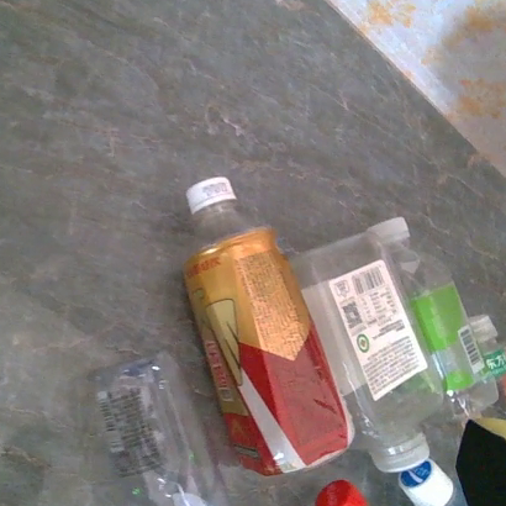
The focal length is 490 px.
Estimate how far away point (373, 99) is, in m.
0.489
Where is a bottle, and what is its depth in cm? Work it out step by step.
Position in the image: (288, 420)
Edges: (195, 185), (305, 467)
Size in pixels = sqrt((305 - 195)**2 + (467 - 185)**2) = 303 px
Actual size ~ 17.9 cm
Distance from the camera = focal length * actual size / size in pixels = 490 * 17.9 / 303 = 28.9 cm
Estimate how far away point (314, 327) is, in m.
0.296
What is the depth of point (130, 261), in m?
0.318
